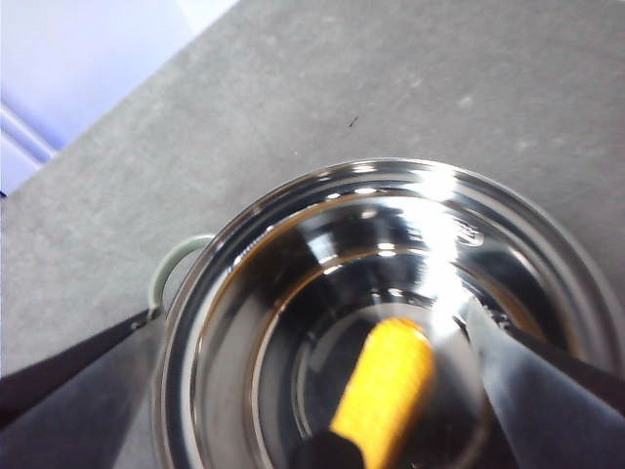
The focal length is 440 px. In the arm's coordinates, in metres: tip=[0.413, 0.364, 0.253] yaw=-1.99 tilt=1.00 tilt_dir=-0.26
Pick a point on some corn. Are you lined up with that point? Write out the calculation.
Corn: at (386, 391)
Going straight down, the gripper lands at: (376, 420)
Gap right in the picture ≈ 0.007 m
Gap up in the picture ≈ 0.014 m
Picture right, in the arm's axes = (cos(yaw), sin(yaw)) = (cos(-1.99), sin(-1.99)) = (-0.407, -0.913)
Picture up, in the arm's axes = (-sin(yaw), cos(yaw)) = (0.913, -0.407)
Move = gap right · picture right + gap up · picture up = 0.007 · (-0.407, -0.913) + 0.014 · (0.913, -0.407) = (0.010, -0.012) m
Target = tip + move = (0.413, 0.364) + (0.010, -0.012) = (0.423, 0.352) m
Distance to move = √(0.010² + (-0.012)²) = 0.016 m
Lined up (within 0.02 m)? 0.016 < 0.02, so yes
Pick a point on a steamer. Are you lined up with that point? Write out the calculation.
Steamer: at (254, 292)
Going straight down, the gripper lands at: (376, 420)
Gap right in the picture ≈ -0.076 m
Gap up in the picture ≈ 0.082 m
Picture right, in the arm's axes = (cos(yaw), sin(yaw)) = (cos(-1.99), sin(-1.99)) = (-0.407, -0.913)
Picture up, in the arm's axes = (-sin(yaw), cos(yaw)) = (0.913, -0.407)
Move = gap right · picture right + gap up · picture up = -0.076 · (-0.407, -0.913) + 0.082 · (0.913, -0.407) = (0.106, 0.036) m
Target = tip + move = (0.413, 0.364) + (0.106, 0.036) = (0.519, 0.400) m
Distance to move = √(0.106² + 0.036²) = 0.112 m
Lined up (within 0.02 m)? 0.112 ≥ 0.02, so no
